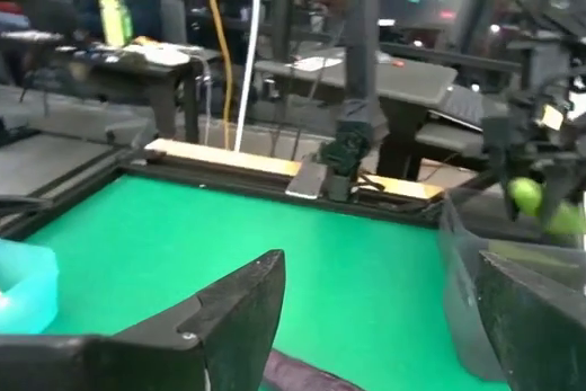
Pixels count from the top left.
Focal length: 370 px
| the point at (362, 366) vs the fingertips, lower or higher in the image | lower |
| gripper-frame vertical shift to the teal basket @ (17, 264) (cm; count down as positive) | 11 |
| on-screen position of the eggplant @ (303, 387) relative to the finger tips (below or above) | below |
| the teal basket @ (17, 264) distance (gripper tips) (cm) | 39 |
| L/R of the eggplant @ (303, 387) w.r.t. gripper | left |
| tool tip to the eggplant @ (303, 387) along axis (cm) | 12 |
